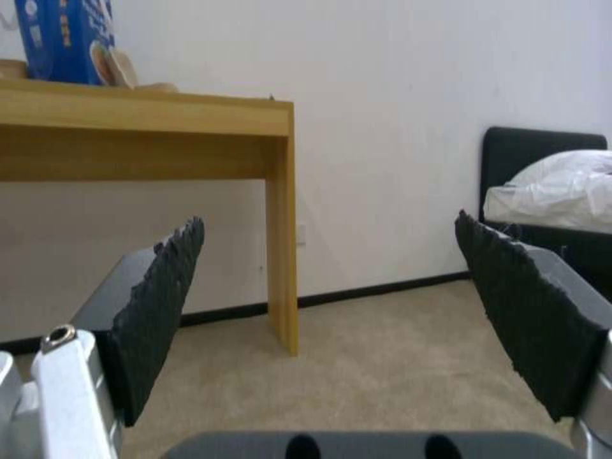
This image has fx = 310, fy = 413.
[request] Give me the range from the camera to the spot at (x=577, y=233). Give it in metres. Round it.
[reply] around 1.68 m
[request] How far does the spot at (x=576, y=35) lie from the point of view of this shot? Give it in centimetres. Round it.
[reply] around 241 cm
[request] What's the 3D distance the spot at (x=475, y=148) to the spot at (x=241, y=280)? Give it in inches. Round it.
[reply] around 67 in
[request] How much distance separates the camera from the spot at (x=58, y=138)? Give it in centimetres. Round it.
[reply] around 124 cm
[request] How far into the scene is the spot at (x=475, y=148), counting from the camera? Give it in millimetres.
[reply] around 2140 mm
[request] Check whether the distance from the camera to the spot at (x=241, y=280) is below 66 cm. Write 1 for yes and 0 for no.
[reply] 0
